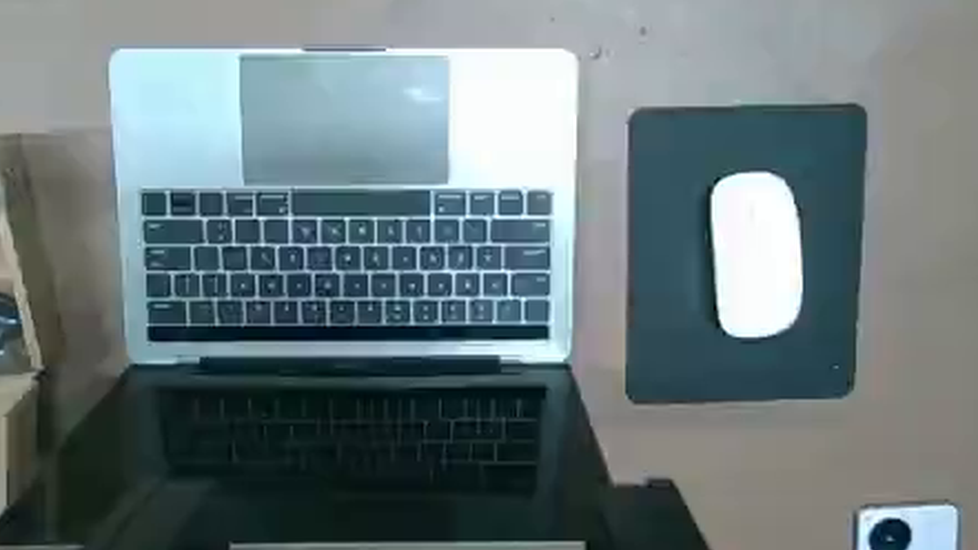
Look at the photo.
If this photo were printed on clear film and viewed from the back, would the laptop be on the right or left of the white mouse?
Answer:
right
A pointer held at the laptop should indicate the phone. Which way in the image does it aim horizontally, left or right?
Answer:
right
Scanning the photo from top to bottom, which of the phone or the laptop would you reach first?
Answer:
the laptop
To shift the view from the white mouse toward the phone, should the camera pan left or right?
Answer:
right
